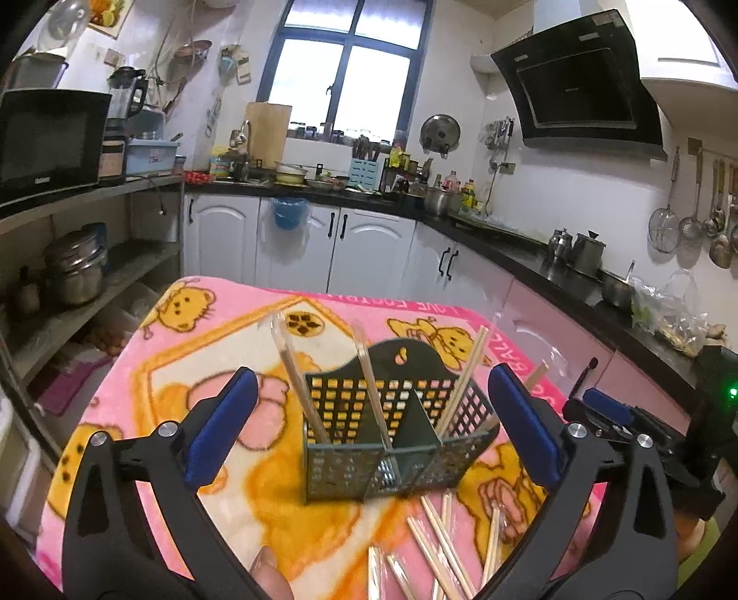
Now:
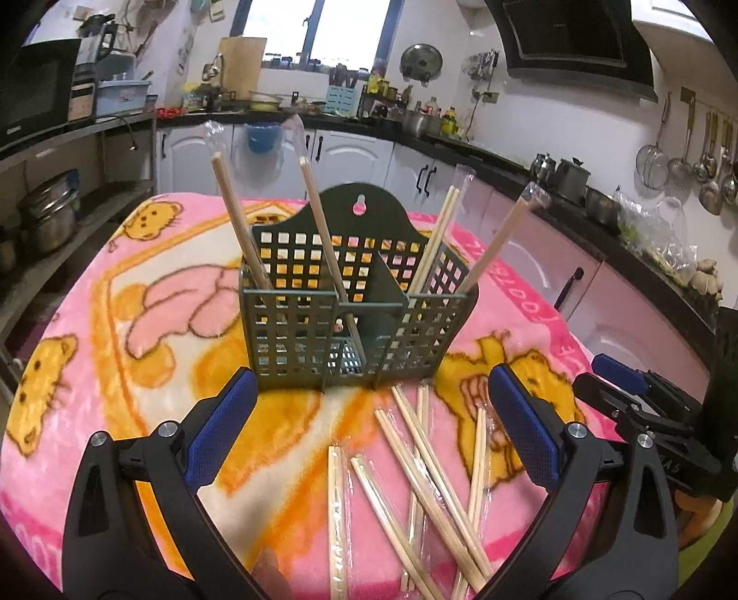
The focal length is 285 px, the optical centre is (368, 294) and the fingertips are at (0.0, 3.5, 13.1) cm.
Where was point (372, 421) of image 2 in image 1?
[404, 525]
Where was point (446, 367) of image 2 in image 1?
[467, 476]
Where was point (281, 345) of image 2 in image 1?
[332, 468]
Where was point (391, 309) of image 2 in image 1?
[427, 450]
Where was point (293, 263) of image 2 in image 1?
[339, 402]
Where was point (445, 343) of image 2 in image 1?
[468, 463]
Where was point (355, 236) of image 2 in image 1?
[395, 380]
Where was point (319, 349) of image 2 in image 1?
[364, 475]
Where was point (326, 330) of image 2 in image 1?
[372, 465]
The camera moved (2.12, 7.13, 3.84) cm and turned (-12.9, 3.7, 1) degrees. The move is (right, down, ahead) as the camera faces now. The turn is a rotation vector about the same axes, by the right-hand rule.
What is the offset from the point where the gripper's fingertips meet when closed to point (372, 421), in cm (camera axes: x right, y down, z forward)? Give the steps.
Same point in image 1: (404, 525)
Lens distortion: too large to triangulate
Depth ≈ 22.7 cm
Right of the camera ≈ 0.3 cm
Down from the camera ≈ 10.9 cm
From the fingertips = (right, down, depth) - fingertips = (0.3, 10.9, 22.7) - (0.0, 3.5, 13.1) = (0.3, 7.4, 9.6) cm
If I closed now, would that point be between the fingertips? no
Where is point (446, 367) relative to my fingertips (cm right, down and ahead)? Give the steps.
Same point in image 1: (467, 476)
Lens distortion: too large to triangulate
Depth ≈ 28.8 cm
Right of the camera ≈ 8.3 cm
Down from the camera ≈ 7.8 cm
From the fingertips = (right, down, depth) - fingertips = (8.3, 7.8, 28.8) - (0.0, 3.5, 13.1) = (8.3, 4.3, 15.7) cm
If I closed now, would that point be between the fingertips? no
